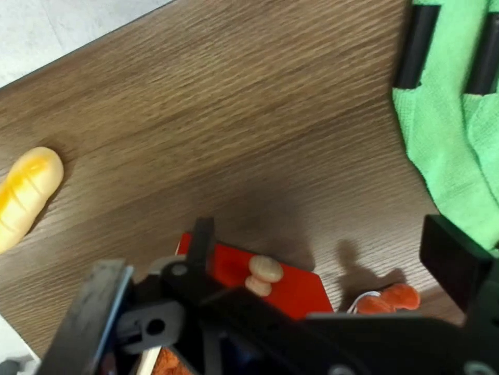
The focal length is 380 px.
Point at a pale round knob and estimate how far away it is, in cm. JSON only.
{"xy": [266, 269], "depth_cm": 27.8}
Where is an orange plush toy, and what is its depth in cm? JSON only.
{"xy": [399, 296], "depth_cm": 28.9}
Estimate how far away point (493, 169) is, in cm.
26.0
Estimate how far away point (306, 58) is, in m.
0.241
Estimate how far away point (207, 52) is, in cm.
24.0
